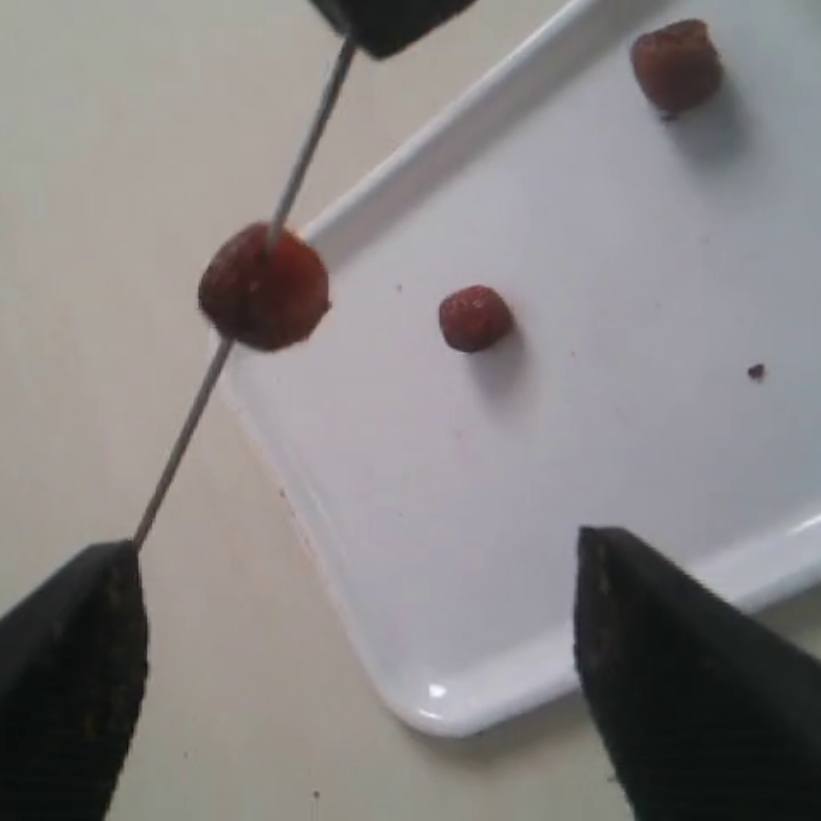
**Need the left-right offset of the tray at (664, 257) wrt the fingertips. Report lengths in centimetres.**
right: 10.3 cm

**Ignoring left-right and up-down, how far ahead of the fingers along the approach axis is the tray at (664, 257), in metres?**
roughly 0.172 m

